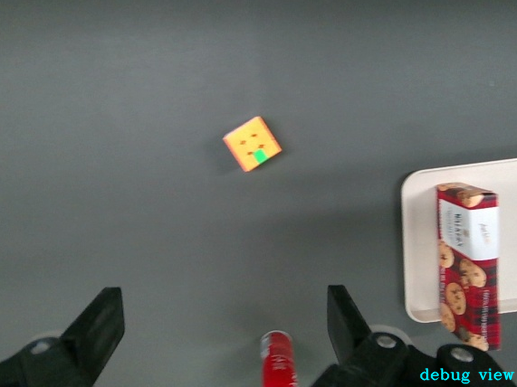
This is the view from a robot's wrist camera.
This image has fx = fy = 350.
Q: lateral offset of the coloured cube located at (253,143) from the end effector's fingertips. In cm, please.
right by 2.2 cm
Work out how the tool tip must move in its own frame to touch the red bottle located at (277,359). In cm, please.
right by 5.7 cm / down by 27.6 cm / forward by 30.9 cm
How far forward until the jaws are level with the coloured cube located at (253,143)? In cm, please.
roughly 31.9 cm
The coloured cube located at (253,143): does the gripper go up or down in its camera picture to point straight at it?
up
